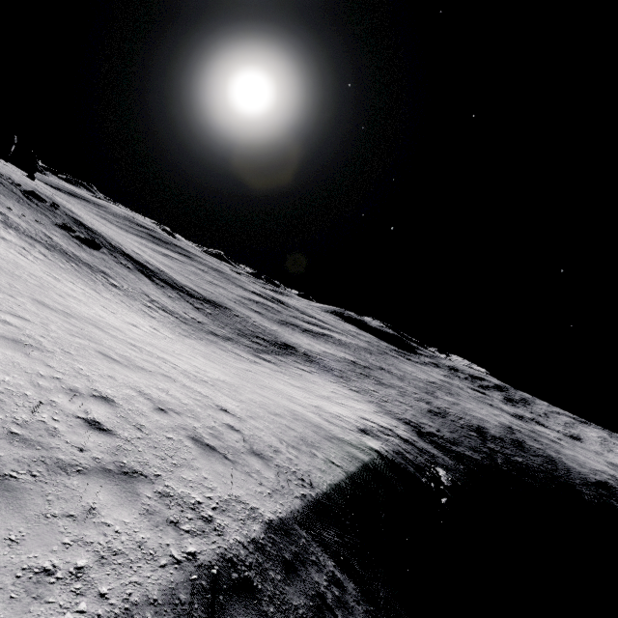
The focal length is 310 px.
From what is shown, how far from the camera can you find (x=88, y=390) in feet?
19.5

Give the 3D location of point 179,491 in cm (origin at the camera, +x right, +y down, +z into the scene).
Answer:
(-205, 288, 489)

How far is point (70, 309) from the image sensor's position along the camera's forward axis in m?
12.3

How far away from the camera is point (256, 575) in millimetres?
4500

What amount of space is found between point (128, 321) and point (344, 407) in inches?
698

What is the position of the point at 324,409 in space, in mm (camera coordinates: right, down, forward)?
(1120, 7093, 21719)

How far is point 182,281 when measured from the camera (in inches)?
2047

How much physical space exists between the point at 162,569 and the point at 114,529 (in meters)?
0.71

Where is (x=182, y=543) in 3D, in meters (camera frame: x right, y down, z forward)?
(-1.63, 3.01, 3.97)

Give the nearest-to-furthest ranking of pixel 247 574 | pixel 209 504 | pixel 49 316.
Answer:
pixel 247 574 → pixel 209 504 → pixel 49 316

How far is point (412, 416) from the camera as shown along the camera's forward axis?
38.8 metres

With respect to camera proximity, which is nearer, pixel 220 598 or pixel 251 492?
pixel 220 598

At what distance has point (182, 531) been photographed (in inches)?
163

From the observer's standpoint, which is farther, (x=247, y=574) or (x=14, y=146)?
(x=14, y=146)

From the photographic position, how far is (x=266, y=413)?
40.9 ft

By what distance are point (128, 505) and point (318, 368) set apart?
38.2m

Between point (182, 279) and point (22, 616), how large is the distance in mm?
54881

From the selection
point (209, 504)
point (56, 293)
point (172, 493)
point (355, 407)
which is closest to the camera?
point (172, 493)

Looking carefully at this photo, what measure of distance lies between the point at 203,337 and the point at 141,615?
90.7 ft

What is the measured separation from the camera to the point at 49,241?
26.5m

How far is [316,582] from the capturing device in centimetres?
556

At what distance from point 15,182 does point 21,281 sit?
34833 mm

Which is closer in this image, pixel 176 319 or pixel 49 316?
pixel 49 316
